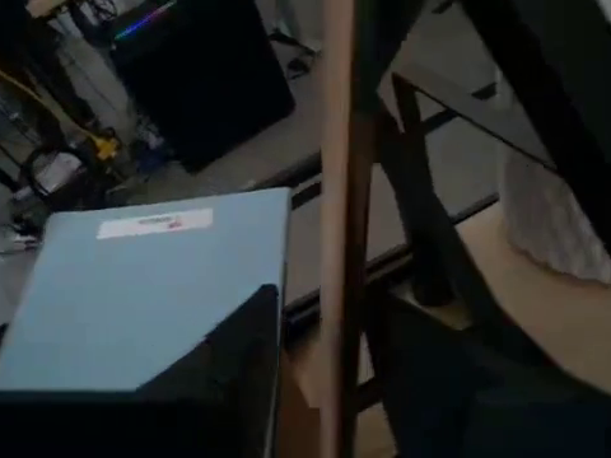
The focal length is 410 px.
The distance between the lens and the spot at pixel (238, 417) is 5.1 cm.
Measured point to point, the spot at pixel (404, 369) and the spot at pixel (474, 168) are 140.7 cm apart.
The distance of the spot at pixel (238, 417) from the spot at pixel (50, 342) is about 19.5 cm.
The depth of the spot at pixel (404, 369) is 7.8 cm.
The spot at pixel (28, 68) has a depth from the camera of 170.0 cm.
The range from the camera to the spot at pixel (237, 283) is 19.0 cm.
